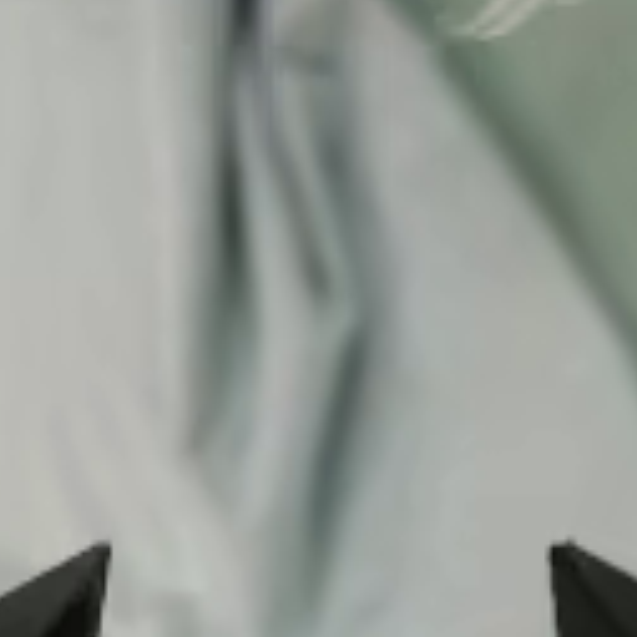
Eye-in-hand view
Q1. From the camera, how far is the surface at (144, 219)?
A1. It's 34.5 cm away.

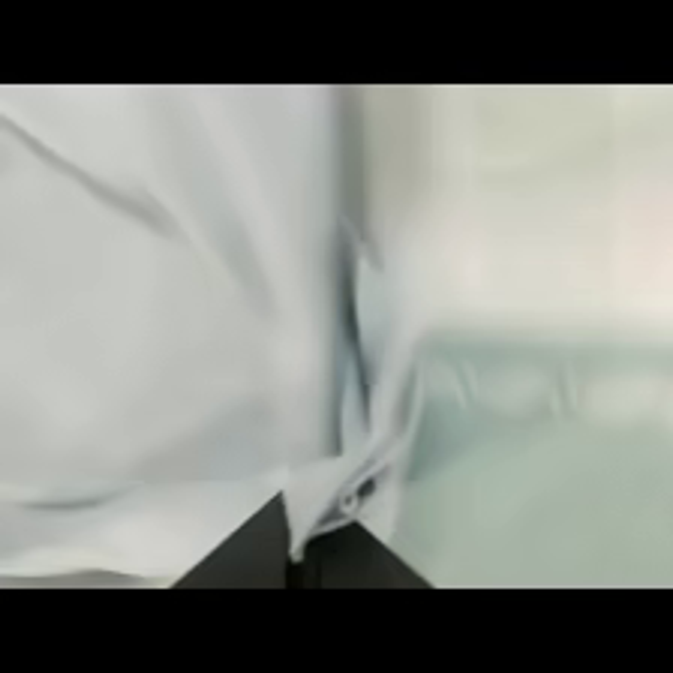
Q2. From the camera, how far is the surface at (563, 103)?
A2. It's 21.1 cm away.

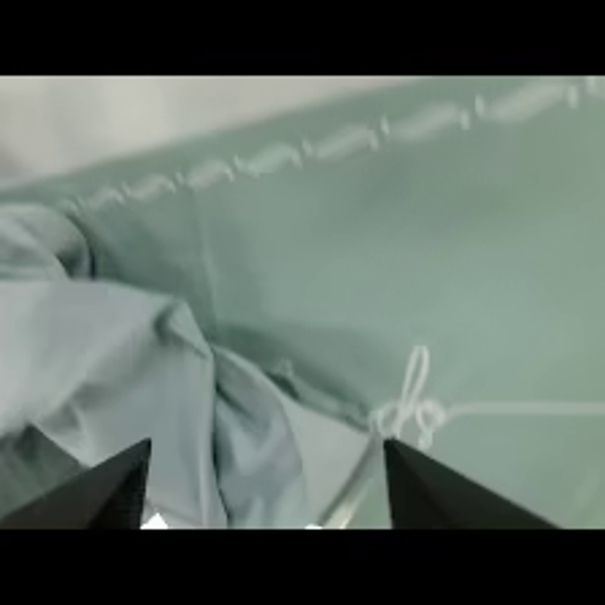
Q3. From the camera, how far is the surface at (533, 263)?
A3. It's 23.1 cm away.

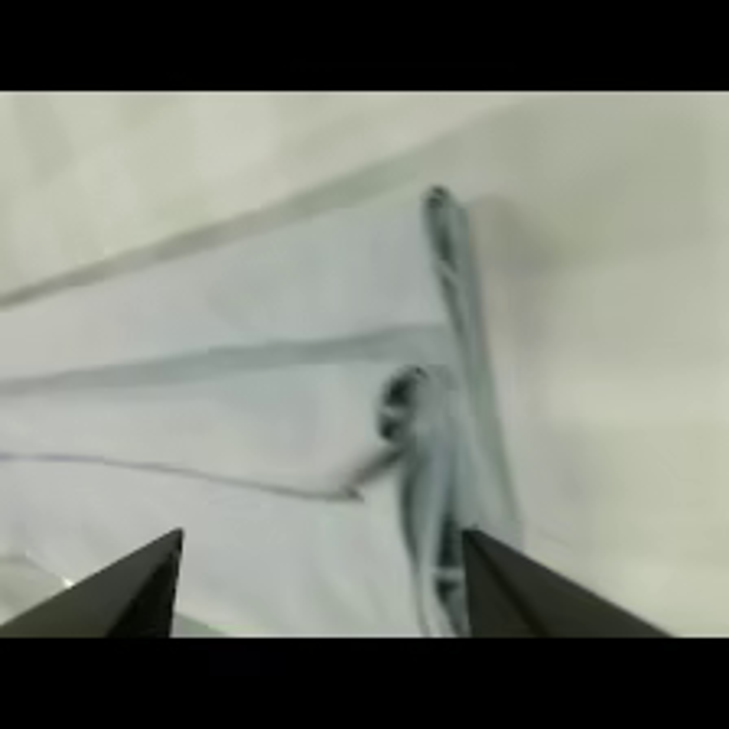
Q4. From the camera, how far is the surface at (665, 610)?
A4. It's 20.6 cm away.

